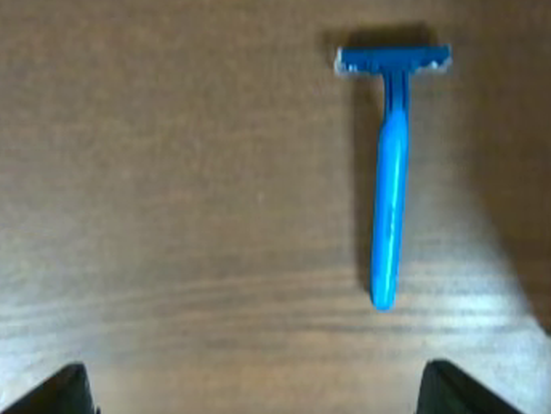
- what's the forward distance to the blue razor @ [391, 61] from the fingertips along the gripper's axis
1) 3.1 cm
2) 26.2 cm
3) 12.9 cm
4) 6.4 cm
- 3
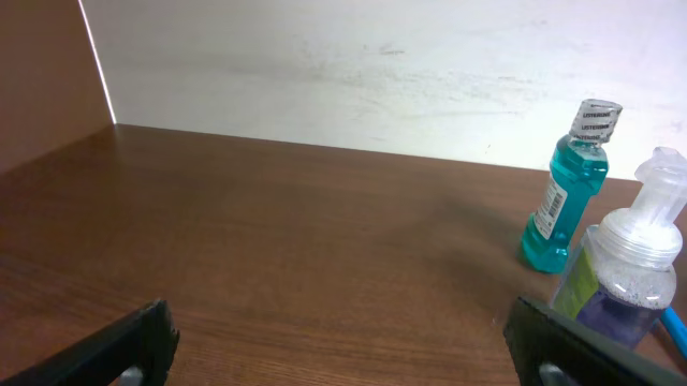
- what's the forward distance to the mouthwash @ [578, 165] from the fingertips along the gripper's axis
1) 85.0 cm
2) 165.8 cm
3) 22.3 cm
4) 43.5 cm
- 3
